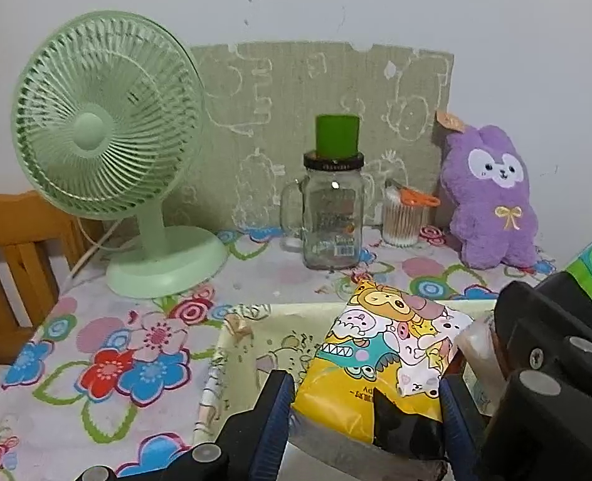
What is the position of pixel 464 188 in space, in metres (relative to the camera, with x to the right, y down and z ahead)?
(0.224, -0.074, 0.484)

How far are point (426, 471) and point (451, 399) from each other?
2.1cm

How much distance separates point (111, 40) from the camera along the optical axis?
290mm

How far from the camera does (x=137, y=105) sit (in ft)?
1.04

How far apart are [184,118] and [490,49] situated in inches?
17.87

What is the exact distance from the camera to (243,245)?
1.822 feet

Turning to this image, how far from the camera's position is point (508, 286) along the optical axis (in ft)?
0.34

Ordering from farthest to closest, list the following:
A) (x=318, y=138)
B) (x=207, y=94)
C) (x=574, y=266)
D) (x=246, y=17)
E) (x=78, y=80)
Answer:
(x=207, y=94)
(x=246, y=17)
(x=318, y=138)
(x=78, y=80)
(x=574, y=266)

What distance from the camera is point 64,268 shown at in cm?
62.1

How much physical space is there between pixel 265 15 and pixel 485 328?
1.690 ft

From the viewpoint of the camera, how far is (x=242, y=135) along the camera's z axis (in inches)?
21.70

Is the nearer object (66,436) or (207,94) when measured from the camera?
(66,436)

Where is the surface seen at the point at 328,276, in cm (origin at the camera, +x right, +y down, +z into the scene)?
(3.9, 4.4, 46.9)

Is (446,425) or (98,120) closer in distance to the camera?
(446,425)

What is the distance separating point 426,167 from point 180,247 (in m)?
0.38

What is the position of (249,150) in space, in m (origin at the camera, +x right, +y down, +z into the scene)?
(-0.071, -0.133, 0.562)

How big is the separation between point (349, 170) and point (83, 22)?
13.07 inches

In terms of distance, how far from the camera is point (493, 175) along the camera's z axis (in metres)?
0.47

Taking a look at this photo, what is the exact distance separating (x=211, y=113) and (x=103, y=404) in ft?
1.34

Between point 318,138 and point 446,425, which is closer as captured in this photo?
point 446,425

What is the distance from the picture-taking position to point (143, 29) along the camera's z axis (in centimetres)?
29.4

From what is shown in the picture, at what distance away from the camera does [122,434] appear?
26.1 centimetres

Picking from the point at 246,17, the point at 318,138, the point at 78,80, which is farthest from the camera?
the point at 246,17
